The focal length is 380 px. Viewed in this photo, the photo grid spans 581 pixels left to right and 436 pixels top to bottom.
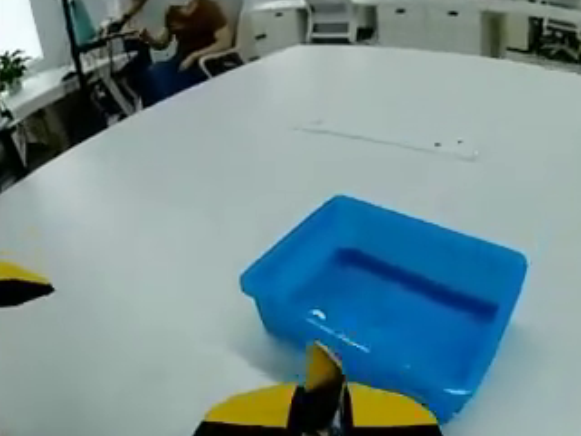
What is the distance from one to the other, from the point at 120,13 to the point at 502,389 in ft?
8.945

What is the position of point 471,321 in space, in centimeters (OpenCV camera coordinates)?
(13.2, 7.8, 25.2)

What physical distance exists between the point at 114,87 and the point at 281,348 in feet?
7.445

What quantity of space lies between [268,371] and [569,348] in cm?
22.0

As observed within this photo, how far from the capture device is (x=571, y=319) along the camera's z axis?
230mm

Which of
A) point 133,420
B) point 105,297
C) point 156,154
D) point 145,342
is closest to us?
point 133,420

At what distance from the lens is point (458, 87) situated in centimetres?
65.1

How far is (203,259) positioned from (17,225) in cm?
36.7

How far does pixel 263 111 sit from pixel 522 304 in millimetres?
541

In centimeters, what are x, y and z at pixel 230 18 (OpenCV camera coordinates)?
(-36.3, -114.0, 197.5)

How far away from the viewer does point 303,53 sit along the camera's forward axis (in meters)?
1.032

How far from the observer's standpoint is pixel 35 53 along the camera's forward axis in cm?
329.6

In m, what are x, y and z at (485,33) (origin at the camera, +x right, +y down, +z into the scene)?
(1.310, -1.243, 2.118)

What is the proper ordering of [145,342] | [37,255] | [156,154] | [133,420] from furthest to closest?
[156,154], [37,255], [145,342], [133,420]

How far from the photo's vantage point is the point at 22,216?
0.506m

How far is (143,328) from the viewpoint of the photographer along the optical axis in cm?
30.1

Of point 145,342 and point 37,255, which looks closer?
point 145,342

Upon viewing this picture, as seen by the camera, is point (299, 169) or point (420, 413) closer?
point (420, 413)

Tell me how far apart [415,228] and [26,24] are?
4652mm

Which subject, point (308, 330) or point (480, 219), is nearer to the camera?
point (308, 330)

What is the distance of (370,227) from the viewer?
0.308 metres

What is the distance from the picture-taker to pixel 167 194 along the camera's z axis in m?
0.478

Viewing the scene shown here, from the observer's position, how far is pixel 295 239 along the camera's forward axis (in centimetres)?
29.1
